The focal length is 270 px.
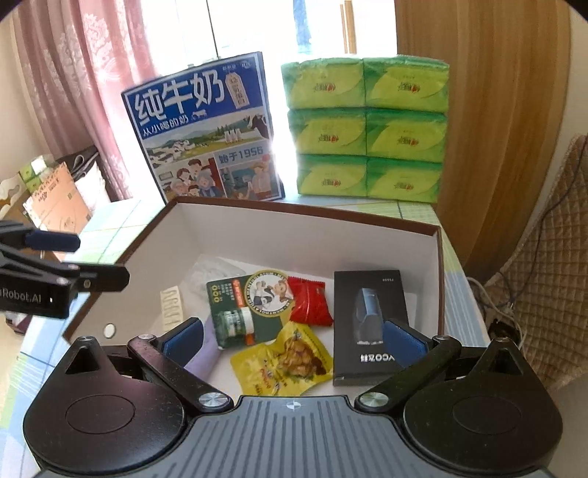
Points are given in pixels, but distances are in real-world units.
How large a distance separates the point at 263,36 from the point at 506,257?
1724 millimetres

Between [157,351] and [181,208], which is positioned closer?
[157,351]

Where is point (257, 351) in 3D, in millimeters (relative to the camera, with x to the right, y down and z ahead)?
(-41, 109, 296)

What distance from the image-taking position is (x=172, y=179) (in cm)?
44.2

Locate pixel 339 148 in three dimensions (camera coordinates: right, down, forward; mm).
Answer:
(77, -179, 436)

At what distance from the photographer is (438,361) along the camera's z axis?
0.070 metres

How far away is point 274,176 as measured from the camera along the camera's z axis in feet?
1.591

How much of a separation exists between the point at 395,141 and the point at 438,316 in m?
0.311

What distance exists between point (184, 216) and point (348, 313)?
26.8 cm

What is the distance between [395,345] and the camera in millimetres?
113

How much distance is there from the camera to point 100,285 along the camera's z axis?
142mm

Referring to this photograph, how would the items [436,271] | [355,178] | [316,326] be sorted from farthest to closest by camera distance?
1. [355,178]
2. [316,326]
3. [436,271]

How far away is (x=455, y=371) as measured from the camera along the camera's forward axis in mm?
74

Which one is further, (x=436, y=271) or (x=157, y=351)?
(x=436, y=271)

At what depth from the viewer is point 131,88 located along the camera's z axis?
313 millimetres

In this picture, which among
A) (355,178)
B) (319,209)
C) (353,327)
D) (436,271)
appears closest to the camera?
(436,271)

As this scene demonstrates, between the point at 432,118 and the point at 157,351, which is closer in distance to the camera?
the point at 157,351

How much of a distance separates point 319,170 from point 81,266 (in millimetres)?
419

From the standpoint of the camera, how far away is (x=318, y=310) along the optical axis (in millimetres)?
313

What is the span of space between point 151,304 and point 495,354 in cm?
38.6

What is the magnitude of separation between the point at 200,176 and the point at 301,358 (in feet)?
1.138

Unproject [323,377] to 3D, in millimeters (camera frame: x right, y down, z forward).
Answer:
(33, 133, 277)

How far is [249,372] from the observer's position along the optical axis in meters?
0.284
